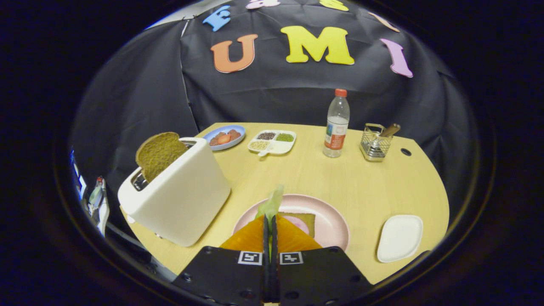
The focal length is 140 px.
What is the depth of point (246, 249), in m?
0.07
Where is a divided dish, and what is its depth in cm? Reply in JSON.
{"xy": [273, 141], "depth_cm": 48.7}
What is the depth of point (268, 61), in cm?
57.3
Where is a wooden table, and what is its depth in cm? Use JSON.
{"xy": [361, 182], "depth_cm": 30.6}
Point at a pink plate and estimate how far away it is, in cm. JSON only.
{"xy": [329, 221], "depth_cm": 21.7}
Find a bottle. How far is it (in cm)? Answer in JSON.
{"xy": [336, 123], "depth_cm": 33.6}
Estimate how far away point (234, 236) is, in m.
0.09
